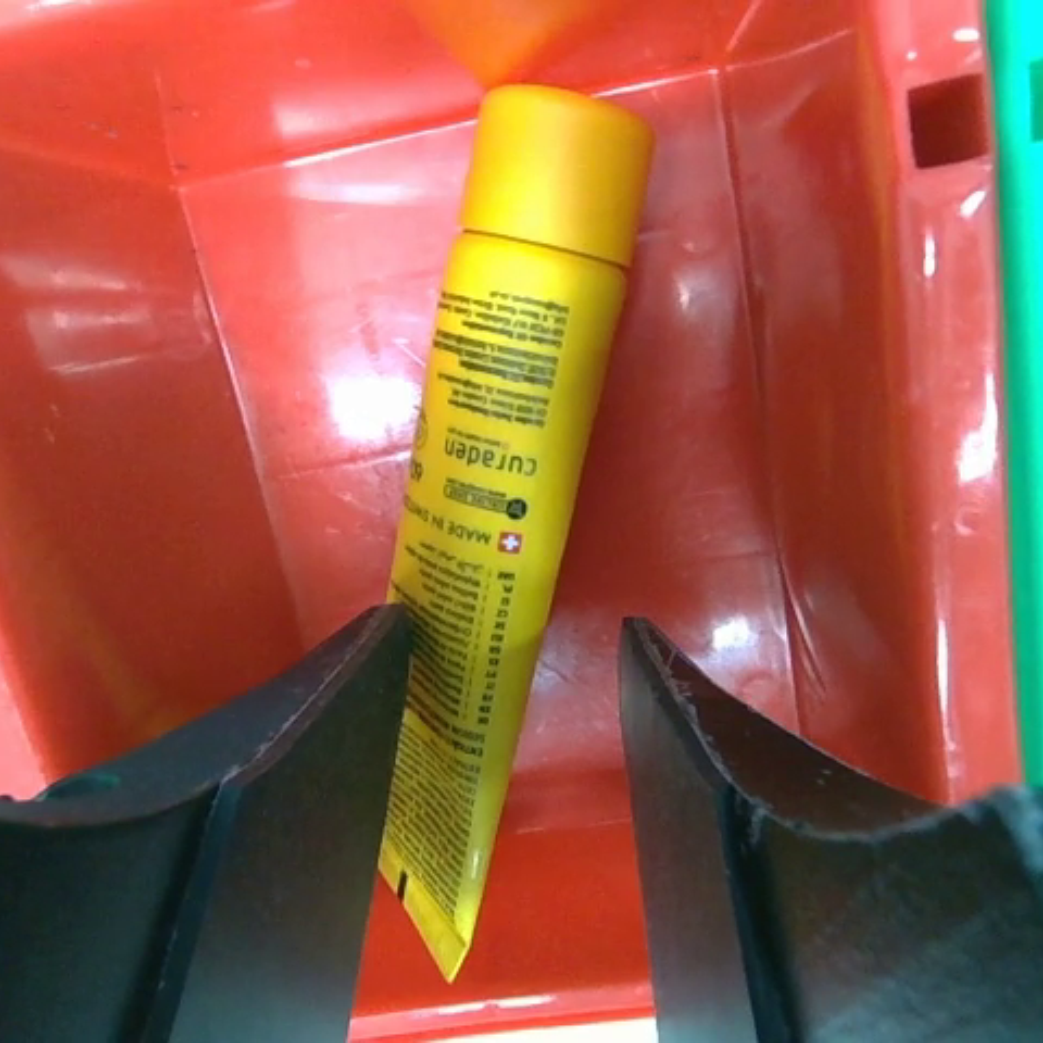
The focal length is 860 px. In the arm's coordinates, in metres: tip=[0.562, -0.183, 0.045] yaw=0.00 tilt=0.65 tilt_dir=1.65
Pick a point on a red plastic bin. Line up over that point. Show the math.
Red plastic bin: at (148, 227)
Going straight down, the gripper lands at: (509, 629)
Gap right in the picture ~ -0.065 m
Gap up in the picture ~ 0.068 m
Picture right, in the arm's axes = (cos(yaw), sin(yaw)) = (cos(0.00), sin(0.00)) = (1.000, 0.000)
Picture up, in the arm's axes = (-sin(yaw), cos(yaw)) = (0.000, 1.000)
Move = gap right * picture right + gap up * picture up = -0.065 * (1.000, 0.000) + 0.068 * (0.000, 1.000) = (-0.065, 0.068) m
Goal = tip + move = (0.562, -0.183) + (-0.065, 0.068) = (0.497, -0.115) m
Length of the move = sqrt((-0.065)**2 + 0.068**2) = 0.094 m
Lined up already (within 0.02 m)? 0.094 >= 0.02, so no
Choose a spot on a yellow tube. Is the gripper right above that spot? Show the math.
Yellow tube: at (559, 161)
Going straight down, the gripper lands at: (509, 629)
Gap right in the picture ~ 0.008 m
Gap up in the picture ~ 0.076 m
Picture right, in the arm's axes = (cos(yaw), sin(yaw)) = (cos(0.00), sin(0.00)) = (1.000, 0.000)
Picture up, in the arm's axes = (-sin(yaw), cos(yaw)) = (0.000, 1.000)
Move = gap right * picture right + gap up * picture up = 0.008 * (1.000, 0.000) + 0.076 * (0.000, 1.000) = (0.008, 0.076) m
Goal = tip + move = (0.562, -0.183) + (0.008, 0.076) = (0.570, -0.107) m
Length of the move = sqrt(0.008**2 + 0.076**2) = 0.076 m
Lined up (within 0.02 m)? 0.076 >= 0.02, so no
